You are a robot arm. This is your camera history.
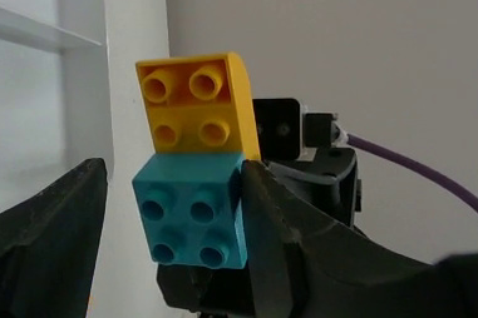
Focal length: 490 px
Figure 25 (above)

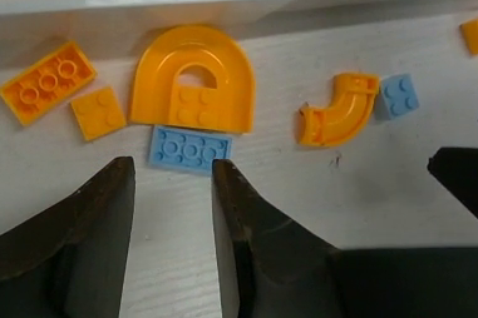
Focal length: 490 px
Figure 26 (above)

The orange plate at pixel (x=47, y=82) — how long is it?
32 millimetres.

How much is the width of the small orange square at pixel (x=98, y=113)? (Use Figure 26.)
16 millimetres.

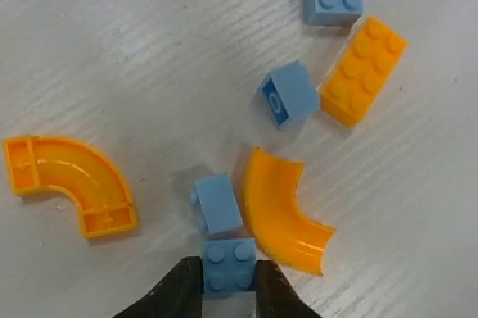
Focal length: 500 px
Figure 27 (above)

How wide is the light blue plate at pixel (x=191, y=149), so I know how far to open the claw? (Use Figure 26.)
16 millimetres.

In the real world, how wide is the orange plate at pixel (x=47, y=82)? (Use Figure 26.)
17 millimetres.

